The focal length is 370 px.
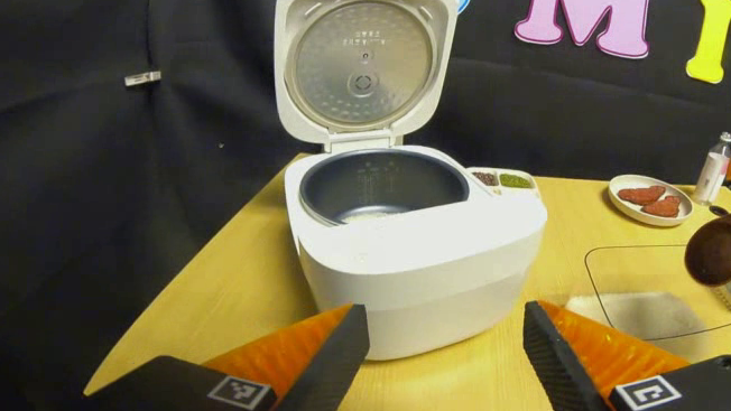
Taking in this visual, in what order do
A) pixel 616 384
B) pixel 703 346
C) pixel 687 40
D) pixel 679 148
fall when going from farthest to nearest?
1. pixel 679 148
2. pixel 687 40
3. pixel 703 346
4. pixel 616 384

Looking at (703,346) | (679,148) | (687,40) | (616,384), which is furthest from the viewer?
(679,148)

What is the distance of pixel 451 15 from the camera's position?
0.392 metres

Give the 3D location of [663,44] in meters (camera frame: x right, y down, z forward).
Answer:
(0.702, -0.419, 0.552)

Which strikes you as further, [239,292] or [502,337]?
[239,292]

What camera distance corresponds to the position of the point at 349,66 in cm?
43.4

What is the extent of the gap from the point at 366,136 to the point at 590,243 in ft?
1.364

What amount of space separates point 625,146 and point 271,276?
85.2 cm

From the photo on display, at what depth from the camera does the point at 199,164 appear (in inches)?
34.64

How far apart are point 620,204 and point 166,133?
3.493 ft

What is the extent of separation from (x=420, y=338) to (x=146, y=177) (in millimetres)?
797

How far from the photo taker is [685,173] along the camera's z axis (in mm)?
721

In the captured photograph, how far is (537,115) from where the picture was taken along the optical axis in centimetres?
72.3

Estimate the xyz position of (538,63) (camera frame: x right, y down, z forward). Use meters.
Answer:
(0.373, -0.350, 0.658)

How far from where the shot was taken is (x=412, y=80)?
0.468 metres

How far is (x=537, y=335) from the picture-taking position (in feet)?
0.411

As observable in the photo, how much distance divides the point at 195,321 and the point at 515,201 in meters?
0.410

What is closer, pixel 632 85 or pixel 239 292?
pixel 239 292

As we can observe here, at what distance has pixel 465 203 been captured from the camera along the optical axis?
0.312 metres

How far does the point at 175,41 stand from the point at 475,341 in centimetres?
92.3

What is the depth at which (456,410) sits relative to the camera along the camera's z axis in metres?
0.295

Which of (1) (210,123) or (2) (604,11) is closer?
(2) (604,11)

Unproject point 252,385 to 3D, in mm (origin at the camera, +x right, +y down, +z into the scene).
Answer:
(-35, 60, 89)
